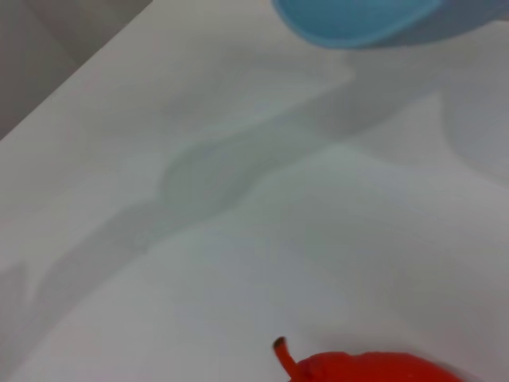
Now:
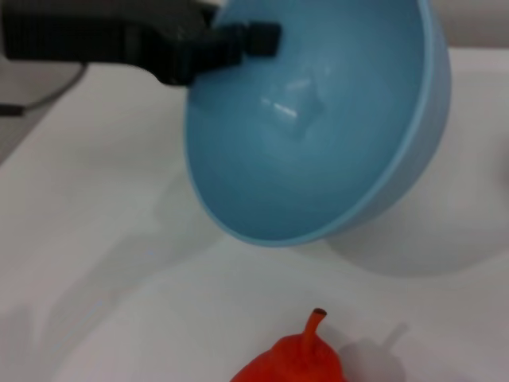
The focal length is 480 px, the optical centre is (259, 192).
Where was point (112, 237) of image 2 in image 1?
[149, 192]
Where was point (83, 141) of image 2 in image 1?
[126, 95]
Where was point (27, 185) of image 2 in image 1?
[63, 134]
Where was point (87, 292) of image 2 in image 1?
[119, 245]
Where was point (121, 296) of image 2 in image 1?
[154, 252]
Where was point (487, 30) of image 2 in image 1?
out of view
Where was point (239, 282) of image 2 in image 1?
[285, 251]
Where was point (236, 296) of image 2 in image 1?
[281, 265]
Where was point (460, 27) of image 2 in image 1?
out of view
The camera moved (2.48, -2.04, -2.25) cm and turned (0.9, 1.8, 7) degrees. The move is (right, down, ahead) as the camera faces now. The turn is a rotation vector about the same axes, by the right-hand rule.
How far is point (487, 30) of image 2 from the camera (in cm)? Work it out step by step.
Same point in image 1: out of view, so can't triangulate
Estimated depth ~ 35.7 cm
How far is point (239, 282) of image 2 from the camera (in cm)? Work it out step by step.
Same point in image 1: (285, 251)
Lens distortion: small
With the camera's turn undone = (285, 251) rotated by (-0.9, -1.8, -7) degrees = (277, 256)
Disparity in x = 277 - 239 = 38 px
Pixels from centre = 277 - 259 = 18 px
Depth = (focal length * move right - pixels from centre * move ahead) / disparity = (480 * 2.48 - 18 * (-2.25)) / 38 = (1190.4 - (-40.5)) / 38 = 1230.9 / 38 = 32.4 cm
